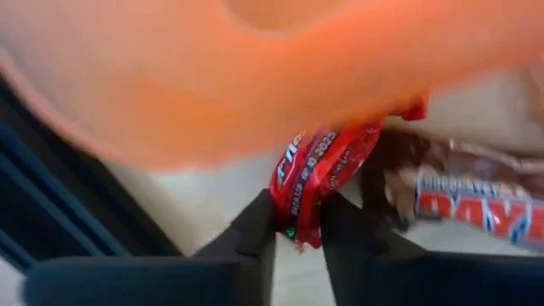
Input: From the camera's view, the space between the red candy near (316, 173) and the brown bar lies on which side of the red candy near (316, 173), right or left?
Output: Right
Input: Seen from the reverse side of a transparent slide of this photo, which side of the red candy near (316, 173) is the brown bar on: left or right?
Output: Left
